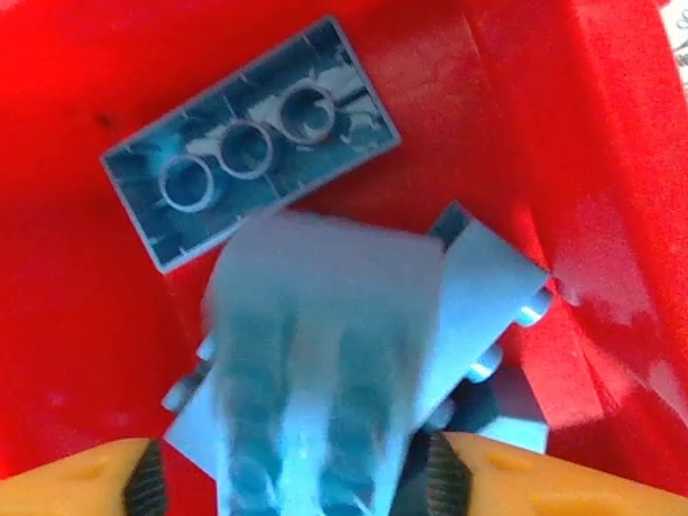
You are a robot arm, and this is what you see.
Say the depth of the blurred blue lego at pixel (x=315, y=328). I need it in mm. Return JSON. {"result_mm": 103}
the upturned blue lego at pixel (x=245, y=156) further than 77mm from cam
Return JSON. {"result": true}
Estimate, in the real 3D scene, the distance from the blurred blue lego at pixel (x=315, y=328) to the upturned blue lego at pixel (x=245, y=156). I need it in mm. Return JSON. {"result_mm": 51}
What's nearer the camera in this picture, the point at (x=459, y=198) or the point at (x=637, y=219)? Return JSON. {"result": "point at (x=637, y=219)"}
Could you estimate how far the point at (x=350, y=476) is from the camera (mm)? Return JSON. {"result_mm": 101}
How distant is the point at (x=373, y=410) from the point at (x=601, y=339) (mm)? Return JSON. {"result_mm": 52}
So which is further, the point at (x=373, y=410) or the point at (x=468, y=161)? Return JSON. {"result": "point at (x=468, y=161)"}
Estimate how far from the lens the point at (x=601, y=339) is. I need it in mm. Return JSON. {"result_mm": 125}
